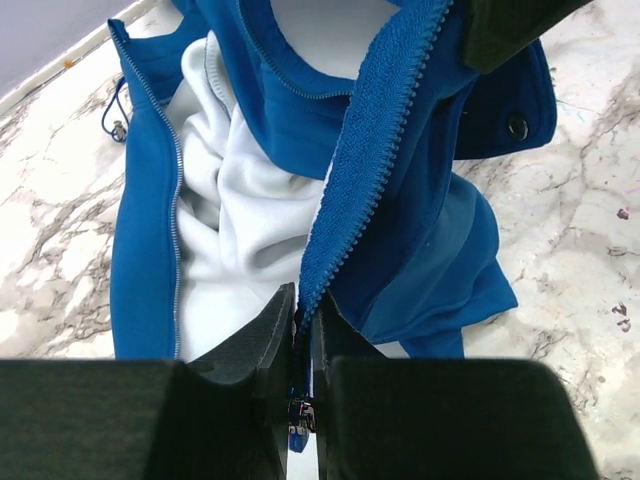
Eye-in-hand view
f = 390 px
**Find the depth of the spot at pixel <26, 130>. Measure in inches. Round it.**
Depth: 19 in.

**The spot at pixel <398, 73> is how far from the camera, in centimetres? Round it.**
Close to 11 cm.

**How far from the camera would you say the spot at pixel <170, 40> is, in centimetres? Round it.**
Somewhere near 42 cm.

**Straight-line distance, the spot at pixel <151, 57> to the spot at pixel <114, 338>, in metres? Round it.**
Approximately 0.29 m.

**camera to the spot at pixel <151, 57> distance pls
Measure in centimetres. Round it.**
The spot at pixel <151, 57> sits about 40 cm away.

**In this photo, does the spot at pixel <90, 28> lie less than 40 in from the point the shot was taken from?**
Yes.

